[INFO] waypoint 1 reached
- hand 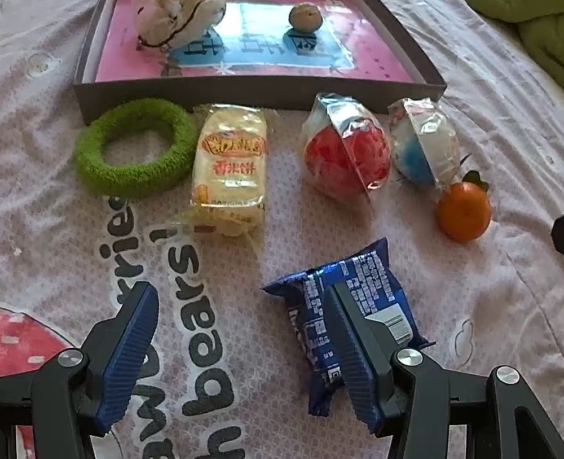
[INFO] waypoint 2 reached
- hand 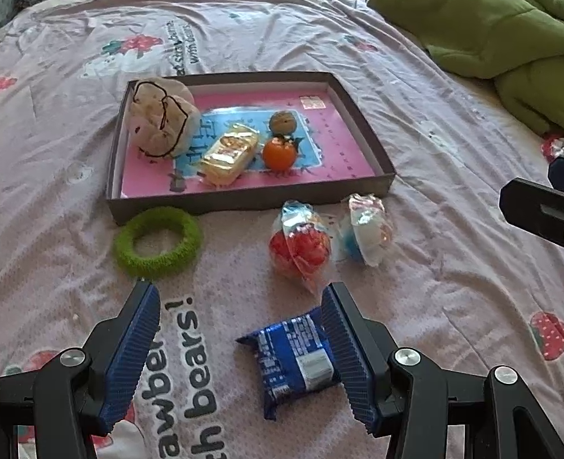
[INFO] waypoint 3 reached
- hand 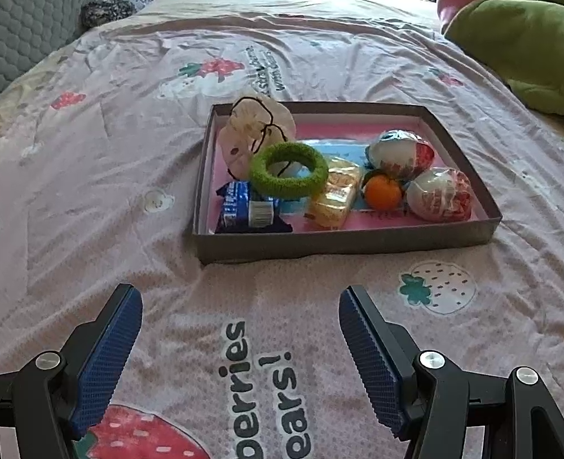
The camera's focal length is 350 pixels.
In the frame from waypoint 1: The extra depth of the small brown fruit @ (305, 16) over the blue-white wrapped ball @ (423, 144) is 87 mm.
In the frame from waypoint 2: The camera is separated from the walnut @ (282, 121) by 388 mm.
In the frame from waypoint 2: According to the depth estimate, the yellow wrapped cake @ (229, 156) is 341 mm from the camera.
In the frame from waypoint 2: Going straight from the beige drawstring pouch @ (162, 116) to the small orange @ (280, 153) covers 138 mm.
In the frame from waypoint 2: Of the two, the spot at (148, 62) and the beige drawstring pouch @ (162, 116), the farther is the spot at (148, 62).
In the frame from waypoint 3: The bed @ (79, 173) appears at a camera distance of 359 mm.
